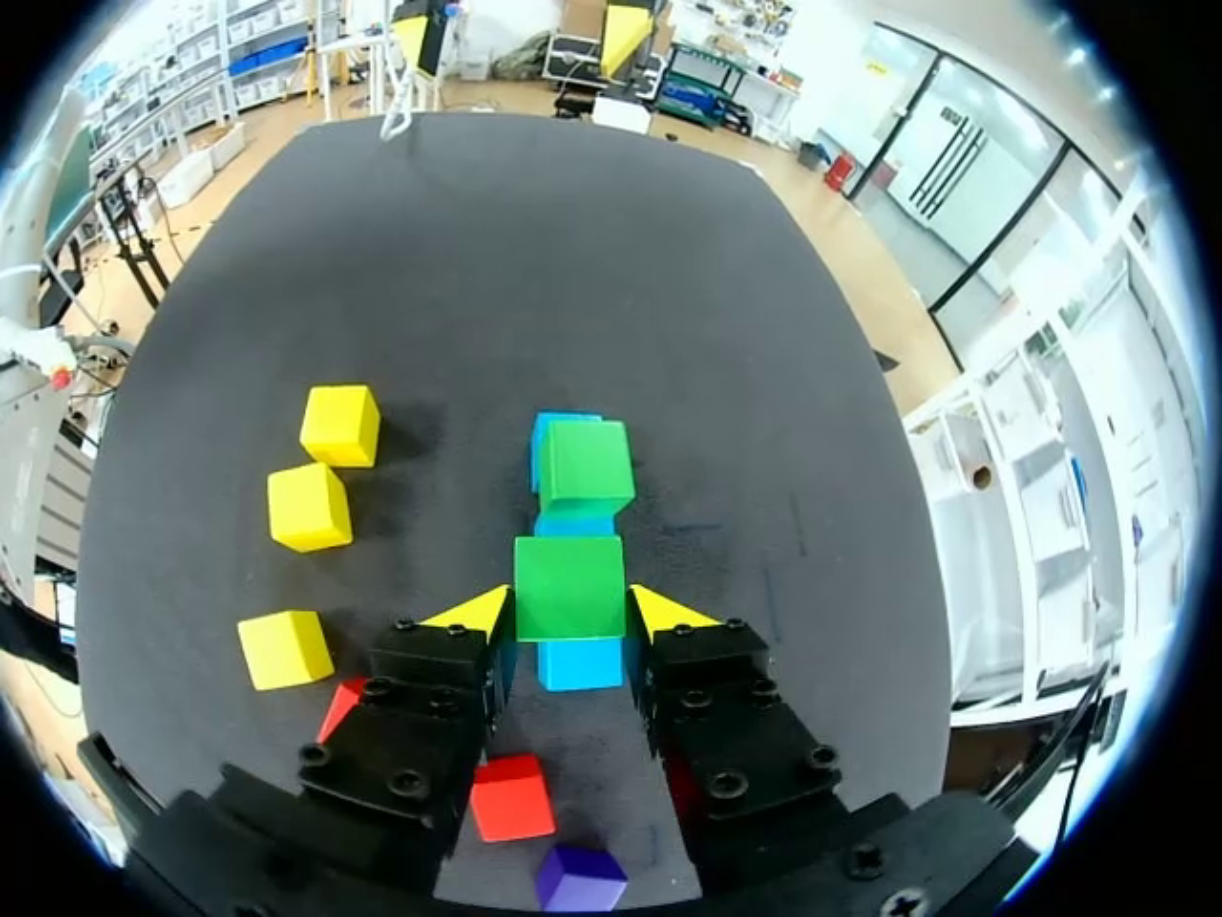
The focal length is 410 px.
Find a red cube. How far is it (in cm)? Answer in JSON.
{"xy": [503, 778], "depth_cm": 11.3}
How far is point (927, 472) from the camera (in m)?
1.01
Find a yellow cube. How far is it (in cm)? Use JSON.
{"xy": [287, 654], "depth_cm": 10.9}
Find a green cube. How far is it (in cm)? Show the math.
Position in the image: (569, 583)
Opposite edges: (514, 589), (625, 589)
Size in pixels = 625 - 514 = 111 px
Physical size ≈ 3.0 cm
Depth = focal length × physical size / size in pixels = 410 × 3.0 / 111 = 11.1 cm
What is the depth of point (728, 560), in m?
0.20
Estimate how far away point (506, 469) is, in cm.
19.7
